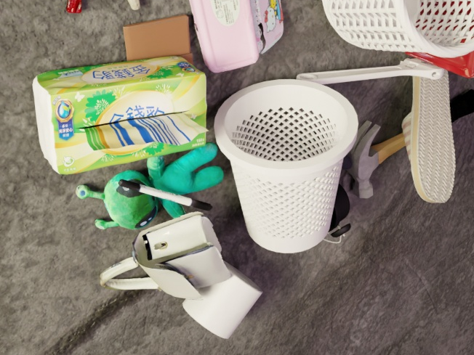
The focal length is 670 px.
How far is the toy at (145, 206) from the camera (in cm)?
90.3
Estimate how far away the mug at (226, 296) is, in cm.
104.8
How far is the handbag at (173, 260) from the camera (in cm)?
94.2
